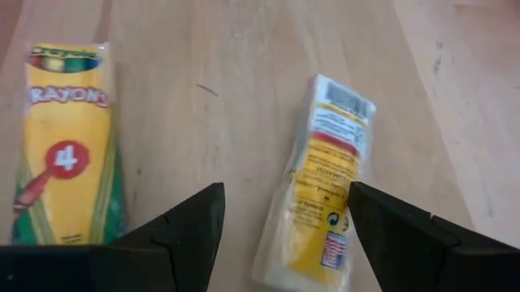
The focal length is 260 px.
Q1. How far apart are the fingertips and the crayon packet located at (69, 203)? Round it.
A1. 8 centimetres

